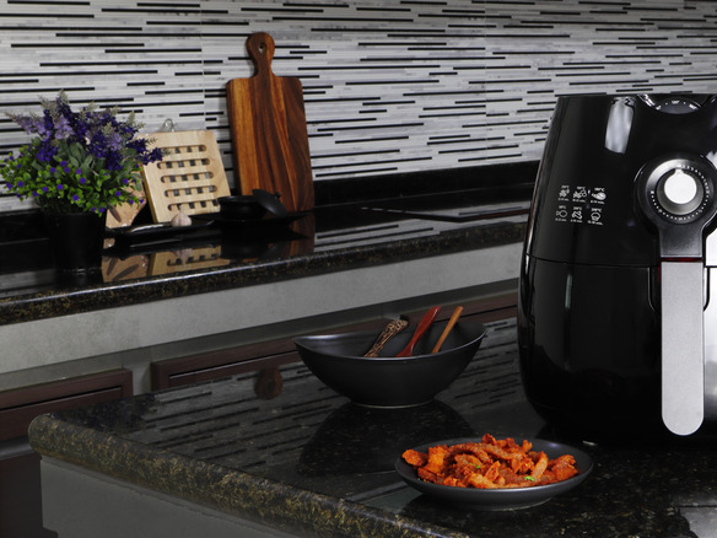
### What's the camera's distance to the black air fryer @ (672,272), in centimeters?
~159.1 cm

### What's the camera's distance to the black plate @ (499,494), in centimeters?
~147.5 cm

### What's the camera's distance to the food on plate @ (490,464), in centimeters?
~152.0 cm

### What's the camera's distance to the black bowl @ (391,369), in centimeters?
~177.7 cm

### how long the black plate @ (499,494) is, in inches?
~6.0 in

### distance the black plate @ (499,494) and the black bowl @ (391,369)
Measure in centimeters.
~33.3 cm

